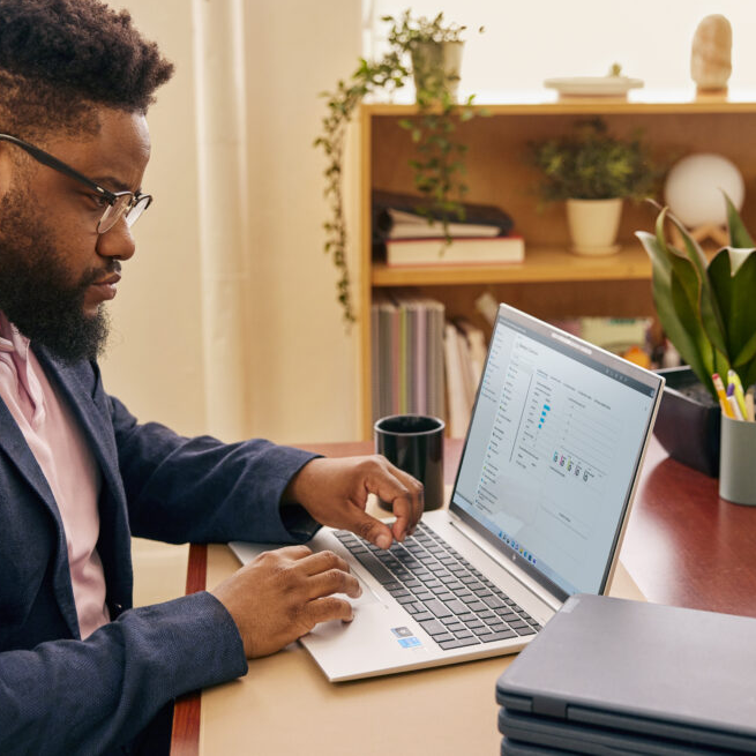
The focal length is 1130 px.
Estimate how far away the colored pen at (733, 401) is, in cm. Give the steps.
Edge pixels: (728, 386), (738, 419)
Real size across the view ≈ 4.5 cm
Size in pixels = sqrt((738 - 728)^2 + (419 - 386)^2) = 34 px
Depth = focal length * real size / size in pixels = 1130 * 4.5 / 34 = 149.6 cm
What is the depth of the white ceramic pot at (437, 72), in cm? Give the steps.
Edge pixels: (437, 41), (437, 95)
Real size across the view ≈ 11.6 cm
Size in pixels = 95 - 41 = 54 px
Depth = focal length * real size / size in pixels = 1130 * 11.6 / 54 = 242.7 cm
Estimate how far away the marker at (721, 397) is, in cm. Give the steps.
Edge pixels: (715, 373), (728, 416)
Real size across the view ≈ 6.0 cm
Size in pixels = sqrt((728 - 715)^2 + (416 - 373)^2) = 45 px
Depth = focal length * real size / size in pixels = 1130 * 6.0 / 45 = 150.7 cm
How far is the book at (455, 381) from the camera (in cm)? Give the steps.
Edge pixels: (455, 325), (460, 439)
Real size across the view ≈ 26.4 cm
Size in pixels = sqrt((460 - 455)^2 + (439 - 325)^2) = 114 px
Depth = focal length * real size / size in pixels = 1130 * 26.4 / 114 = 261.7 cm
